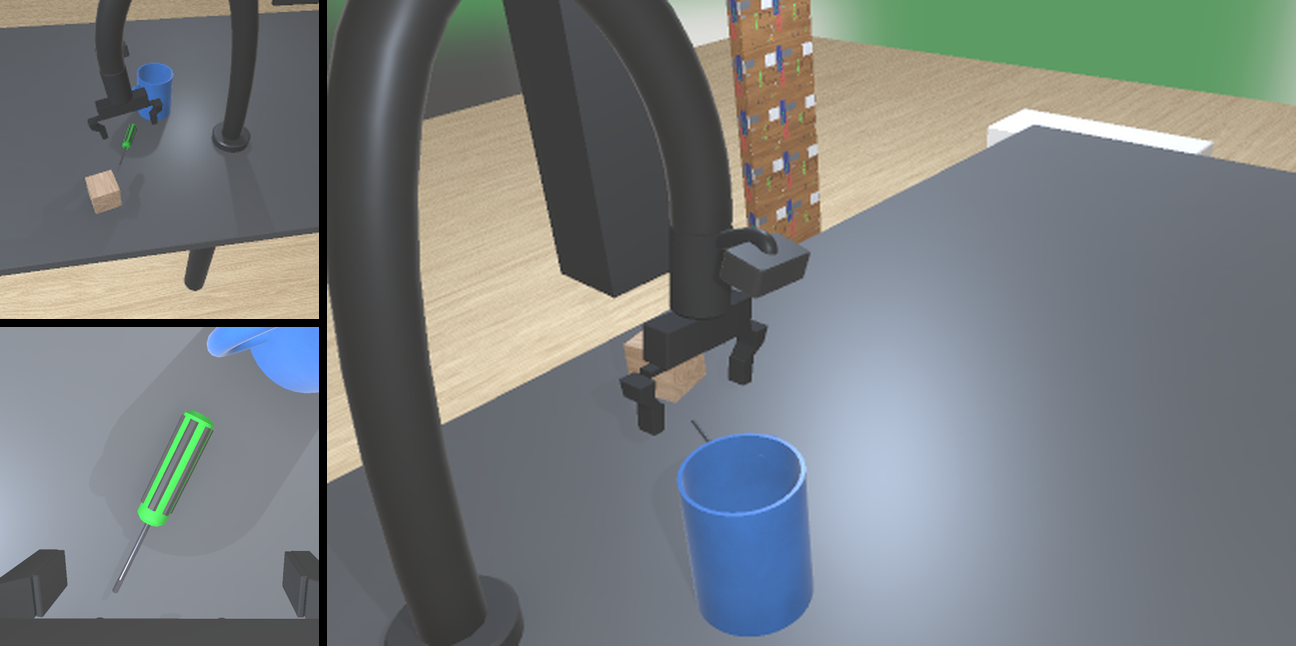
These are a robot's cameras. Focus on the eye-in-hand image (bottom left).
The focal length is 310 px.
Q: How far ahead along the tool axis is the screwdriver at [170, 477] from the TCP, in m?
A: 0.046 metres
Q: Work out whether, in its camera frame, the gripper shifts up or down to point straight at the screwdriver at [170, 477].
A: up
